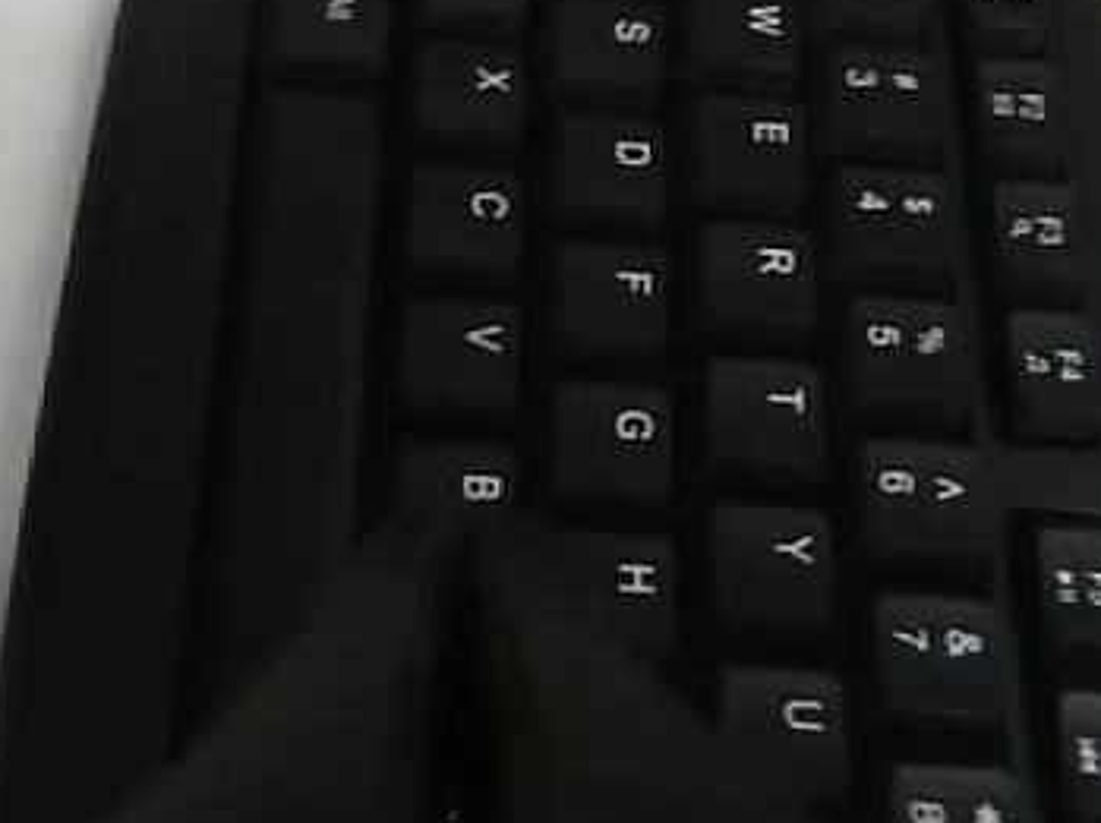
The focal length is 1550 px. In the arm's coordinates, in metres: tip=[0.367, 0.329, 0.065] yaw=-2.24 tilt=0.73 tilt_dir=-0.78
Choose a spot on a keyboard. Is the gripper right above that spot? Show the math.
Keyboard: at (616, 134)
Spot straight below the gripper: (368, 763)
Gap right in the image ≈ 0.029 m
Gap up in the image ≈ 0.081 m
Image right, in the arm's axes = (cos(yaw), sin(yaw)) = (cos(-2.24), sin(-2.24)) = (-0.620, -0.784)
Image up, in the arm's axes = (-sin(yaw), cos(yaw)) = (0.784, -0.620)
Move = gap right · image right + gap up · image up = 0.029 · (-0.620, -0.784) + 0.081 · (0.784, -0.620) = (0.046, -0.073) m
New position = tip + move = (0.367, 0.329) + (0.046, -0.073) = (0.413, 0.256) m
Length of the move = √(0.046² + (-0.073)²) = 0.086 m
Lined up (within 0.02 m)? 0.086 ≥ 0.02, so no
